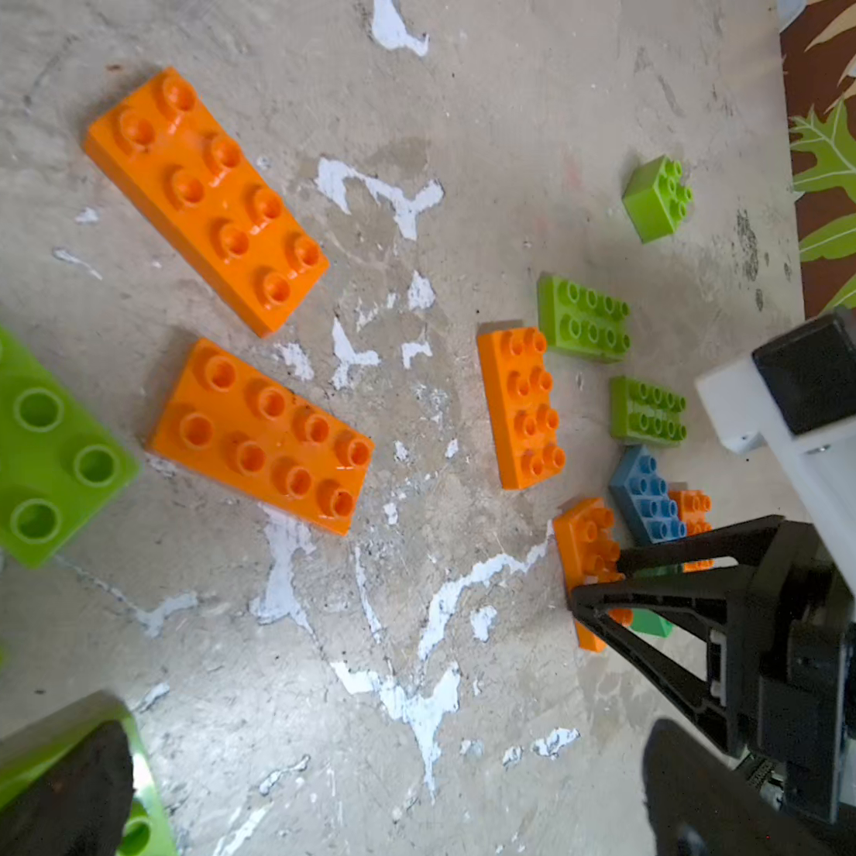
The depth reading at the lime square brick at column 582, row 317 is 26.1 cm.
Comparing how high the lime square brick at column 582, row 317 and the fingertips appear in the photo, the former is higher.
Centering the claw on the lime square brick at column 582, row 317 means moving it 9.6 cm right and 2.9 cm up.
